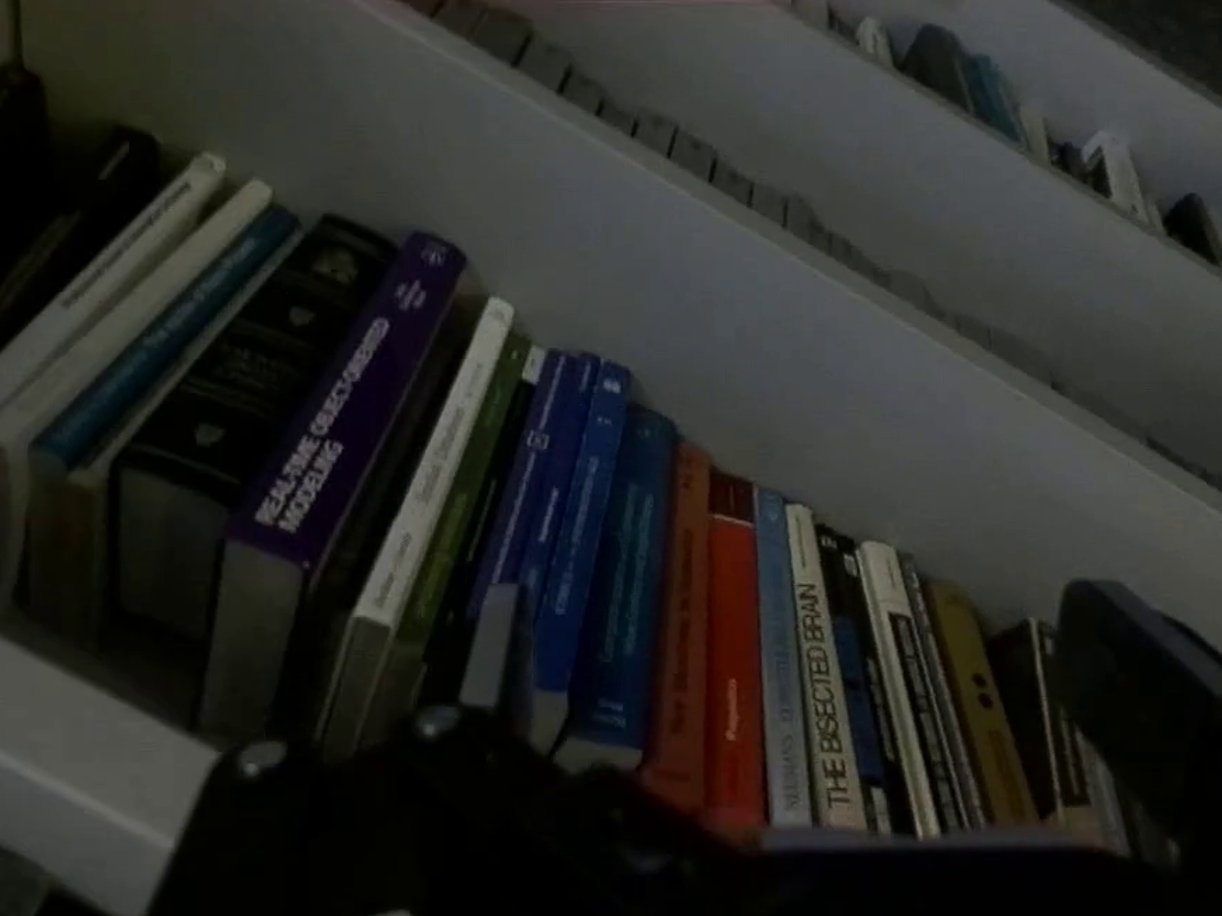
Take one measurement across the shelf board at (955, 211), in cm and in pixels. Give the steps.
Physical size ~ 12.5 cm
Edges: (917, 272), (1002, 137)
Size in the image = sqrt((1002 - 917)**2 + (272 - 137)**2) = 160 px
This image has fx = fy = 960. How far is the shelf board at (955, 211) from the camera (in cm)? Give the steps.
Distance = focal length * physical size / size in the image = 960 * 12.5 / 160 = 75.0 cm
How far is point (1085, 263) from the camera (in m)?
0.791
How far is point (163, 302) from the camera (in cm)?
50.0
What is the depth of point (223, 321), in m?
0.514
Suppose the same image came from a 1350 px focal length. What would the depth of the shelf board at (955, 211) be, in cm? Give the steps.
Distance = focal length * physical size / size in the image = 1350 * 12.5 / 160 = 105.5 cm
